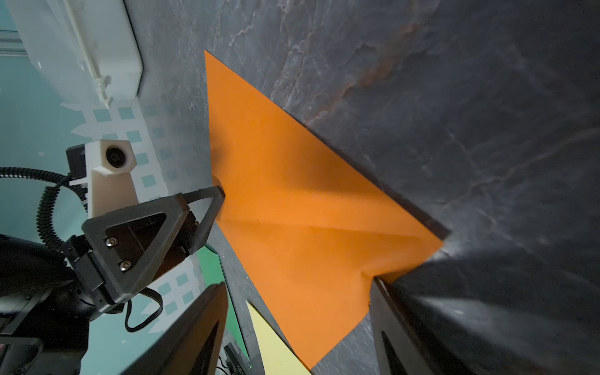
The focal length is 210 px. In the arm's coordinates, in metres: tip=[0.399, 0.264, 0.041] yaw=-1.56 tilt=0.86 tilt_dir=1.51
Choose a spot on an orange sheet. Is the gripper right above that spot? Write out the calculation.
Orange sheet: at (315, 231)
Spot straight below the gripper: (339, 266)
Gap right in the image ≈ -0.018 m
Gap up in the image ≈ 0.011 m
Image right, in the arm's axes = (cos(yaw), sin(yaw)) = (cos(-1.56), sin(-1.56)) = (0.011, -1.000)
Image up, in the arm's axes = (-sin(yaw), cos(yaw)) = (1.000, 0.011)
Move = gap right × image right + gap up × image up = -0.018 × (0.011, -1.000) + 0.011 × (1.000, 0.011) = (0.011, 0.018) m
Target = tip + move = (0.399, 0.264) + (0.011, 0.018) = (0.410, 0.282) m
Distance to move = √(0.011² + 0.018²) = 0.021 m
Lined up (within 0.02 m)? 0.021 ≥ 0.02, so no
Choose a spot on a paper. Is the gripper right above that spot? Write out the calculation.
Paper: at (280, 361)
Spot straight below the gripper: (339, 266)
Gap right in the image ≈ -0.067 m
Gap up in the image ≈ -0.182 m
Image right, in the arm's axes = (cos(yaw), sin(yaw)) = (cos(-1.56), sin(-1.56)) = (0.011, -1.000)
Image up, in the arm's axes = (-sin(yaw), cos(yaw)) = (1.000, 0.011)
Move = gap right × image right + gap up × image up = -0.067 × (0.011, -1.000) + (-0.182) × (1.000, 0.011) = (-0.183, 0.065) m
Target = tip + move = (0.399, 0.264) + (-0.183, 0.065) = (0.216, 0.329) m
Distance to move = √((-0.183)² + 0.065²) = 0.194 m
Lined up (within 0.02 m)? 0.194 ≥ 0.02, so no
